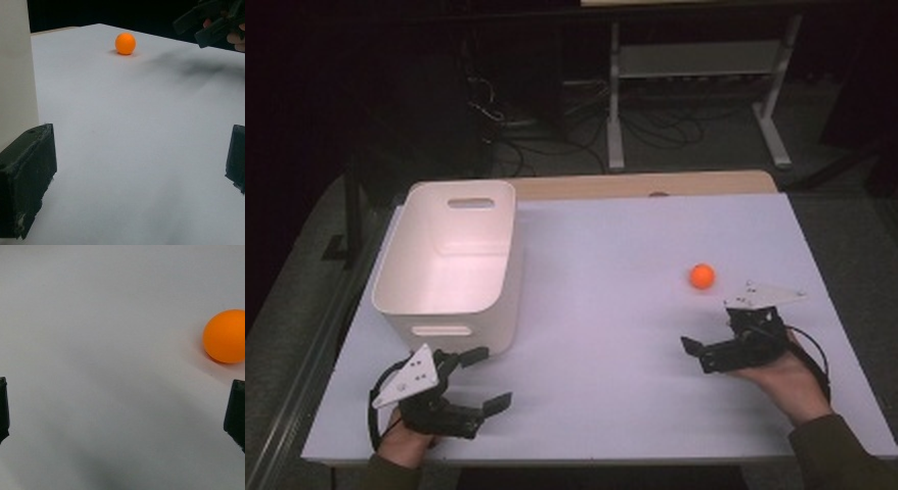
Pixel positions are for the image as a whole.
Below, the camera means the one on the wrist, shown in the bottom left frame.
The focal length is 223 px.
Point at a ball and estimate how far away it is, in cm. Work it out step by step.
Pixel: (233, 336)
Endpoints: (233, 309), (233, 364)
Size in the image = 364 − 309 = 55 px
True size ≈ 4.0 cm
Distance from the camera = focal length × true size ÷ size in the image = 223 × 4.0 ÷ 55 = 16.2 cm
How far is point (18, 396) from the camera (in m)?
0.166
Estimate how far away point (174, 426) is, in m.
0.147
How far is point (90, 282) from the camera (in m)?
0.242
